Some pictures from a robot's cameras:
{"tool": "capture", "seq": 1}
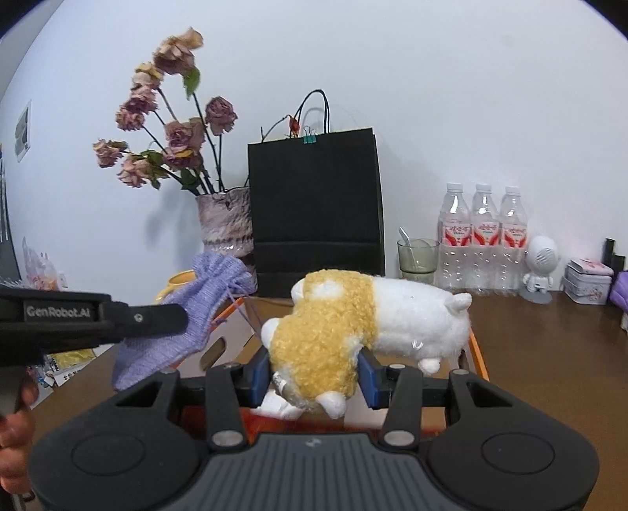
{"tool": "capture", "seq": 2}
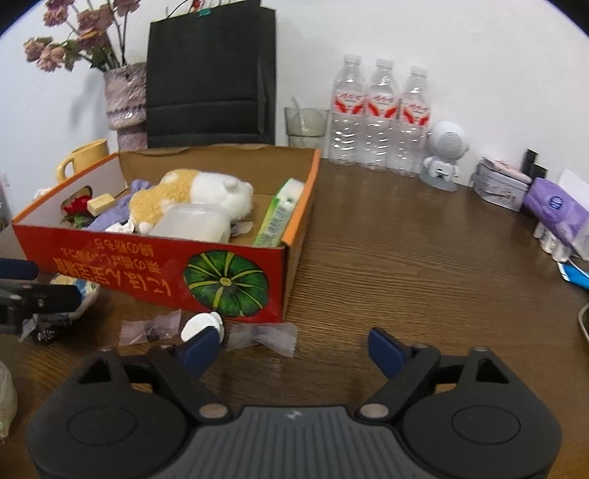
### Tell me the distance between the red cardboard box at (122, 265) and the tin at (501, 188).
61.4 centimetres

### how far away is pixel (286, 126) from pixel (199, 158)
21.7 centimetres

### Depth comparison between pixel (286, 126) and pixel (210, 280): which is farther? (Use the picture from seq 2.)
pixel (286, 126)

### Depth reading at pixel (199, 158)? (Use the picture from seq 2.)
35.0 centimetres

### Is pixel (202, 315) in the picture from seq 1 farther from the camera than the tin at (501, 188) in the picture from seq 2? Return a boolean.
false

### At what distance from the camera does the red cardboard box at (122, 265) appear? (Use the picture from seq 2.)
17.8 centimetres

